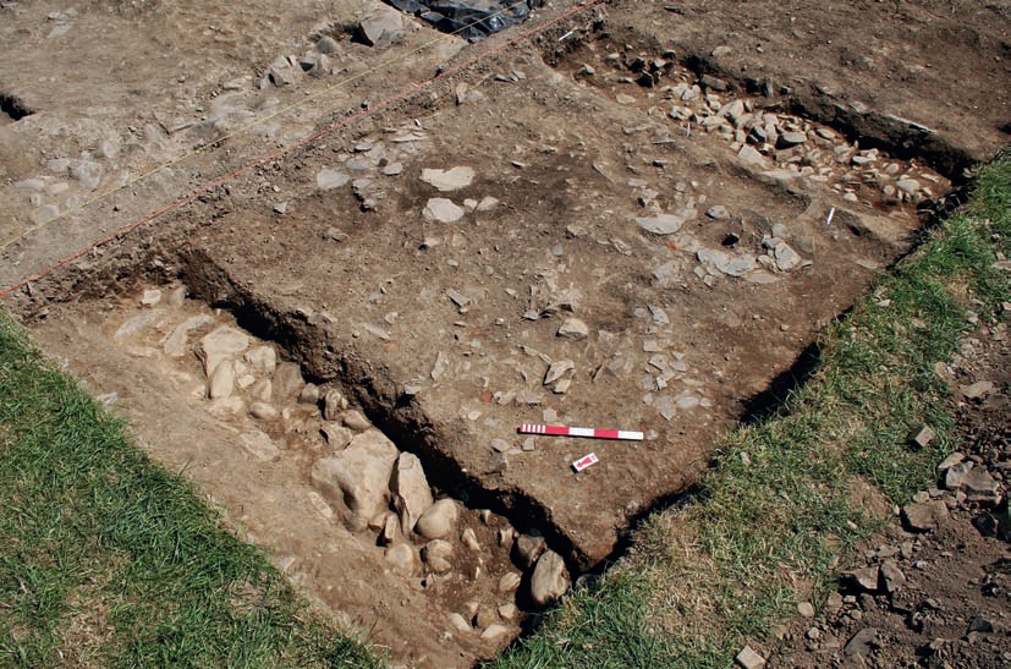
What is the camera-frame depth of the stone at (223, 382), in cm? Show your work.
Edge pixels: (224, 360), (219, 399)
Actual size parallel to the image plane ~ 16.7 cm
Apparent size = sqrt((224 - 219)**2 + (399 - 360)**2) = 39 px
Focal length ~ 830 px
Distance from the camera = focal length * actual size / apparent size = 830 * 16.7 / 39 = 355.4 cm
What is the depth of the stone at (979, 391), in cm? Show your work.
Edge pixels: (961, 395), (994, 385)
Actual size parallel to the image plane ~ 12.7 cm
Apparent size = sqrt((994 - 961)**2 + (395 - 385)**2) = 34 px
Distance from the camera = focal length * actual size / apparent size = 830 * 12.7 / 34 = 310.0 cm
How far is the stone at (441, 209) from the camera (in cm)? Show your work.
Edge pixels: (425, 205), (463, 215)
Actual size parallel to the image plane ~ 19.4 cm
Apparent size = sqrt((463 - 425)**2 + (215 - 205)**2) = 39 px
Distance from the camera = focal length * actual size / apparent size = 830 * 19.4 / 39 = 412.9 cm
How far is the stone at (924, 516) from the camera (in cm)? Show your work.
Edge pixels: (901, 519), (948, 512)
Actual size parallel to the image plane ~ 15.5 cm
Apparent size = sqrt((948 - 901)**2 + (519 - 512)**2) = 48 px
Distance from the camera = focal length * actual size / apparent size = 830 * 15.5 / 48 = 268.0 cm
